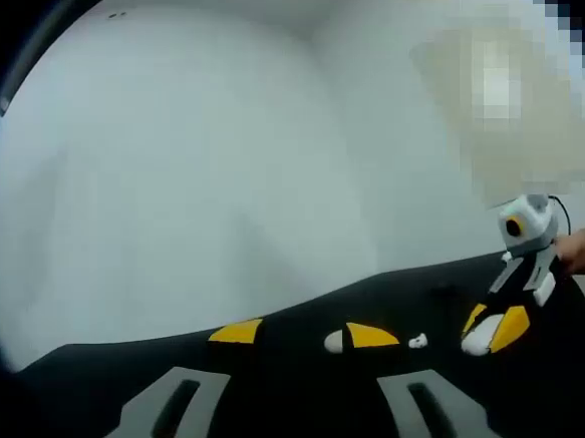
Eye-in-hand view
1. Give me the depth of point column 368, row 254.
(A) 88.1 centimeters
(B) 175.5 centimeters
A
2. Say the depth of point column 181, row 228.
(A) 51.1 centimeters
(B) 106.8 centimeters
A
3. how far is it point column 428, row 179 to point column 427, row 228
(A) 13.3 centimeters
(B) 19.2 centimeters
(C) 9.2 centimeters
B
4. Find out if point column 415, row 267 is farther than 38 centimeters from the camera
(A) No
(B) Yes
B
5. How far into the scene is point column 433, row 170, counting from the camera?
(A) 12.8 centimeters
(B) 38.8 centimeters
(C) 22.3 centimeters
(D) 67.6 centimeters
D
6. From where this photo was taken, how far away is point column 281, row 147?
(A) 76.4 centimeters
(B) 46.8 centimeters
A
